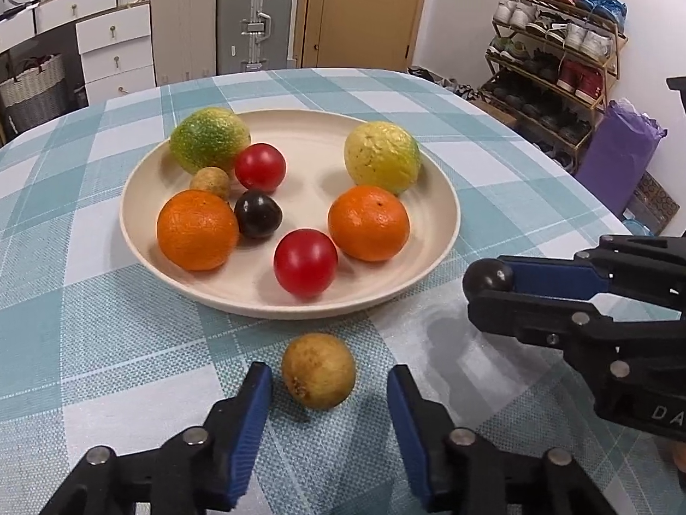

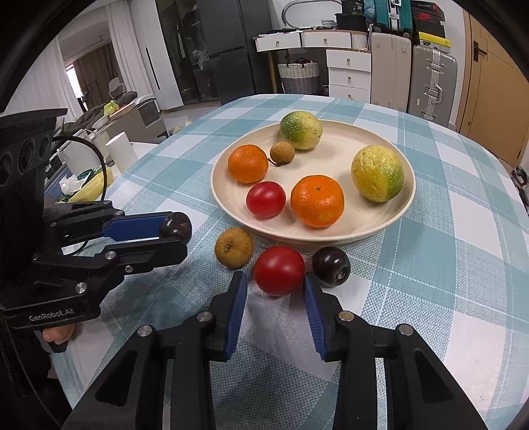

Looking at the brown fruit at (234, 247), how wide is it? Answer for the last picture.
1.1 in

